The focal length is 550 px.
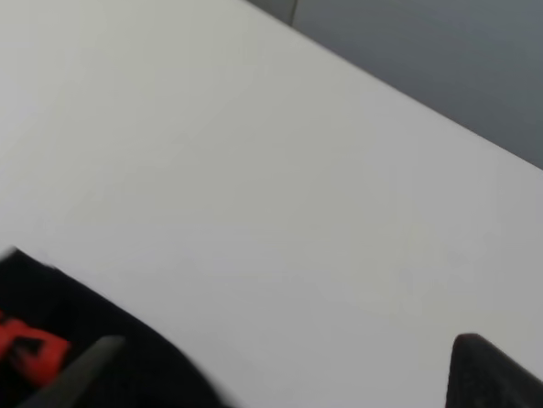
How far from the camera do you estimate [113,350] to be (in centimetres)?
10.8

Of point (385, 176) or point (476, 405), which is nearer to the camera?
point (476, 405)

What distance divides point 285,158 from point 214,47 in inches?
3.82

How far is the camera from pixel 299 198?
34.1 cm

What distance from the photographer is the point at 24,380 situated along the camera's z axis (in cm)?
29.2

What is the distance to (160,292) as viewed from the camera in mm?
312

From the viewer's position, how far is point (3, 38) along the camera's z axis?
1.215ft

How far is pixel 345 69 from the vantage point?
390 millimetres

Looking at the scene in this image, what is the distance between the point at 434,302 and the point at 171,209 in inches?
6.45

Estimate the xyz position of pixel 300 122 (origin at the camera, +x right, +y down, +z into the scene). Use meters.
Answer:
(0.019, -0.054, 0.366)

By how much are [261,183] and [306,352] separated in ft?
0.346

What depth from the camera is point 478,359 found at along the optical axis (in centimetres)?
10.3

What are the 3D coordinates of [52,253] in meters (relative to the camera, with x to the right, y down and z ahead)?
(-0.125, 0.028, 0.317)

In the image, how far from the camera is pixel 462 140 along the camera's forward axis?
14.67 inches

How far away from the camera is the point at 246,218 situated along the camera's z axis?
33.2cm

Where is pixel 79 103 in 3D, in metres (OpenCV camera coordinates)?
(-0.122, -0.064, 0.355)

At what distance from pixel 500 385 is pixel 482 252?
260 millimetres

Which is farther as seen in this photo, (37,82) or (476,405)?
(37,82)

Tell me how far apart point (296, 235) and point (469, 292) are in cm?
10.7

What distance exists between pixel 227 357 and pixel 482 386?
21.5 centimetres

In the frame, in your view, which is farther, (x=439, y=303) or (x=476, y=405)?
(x=439, y=303)
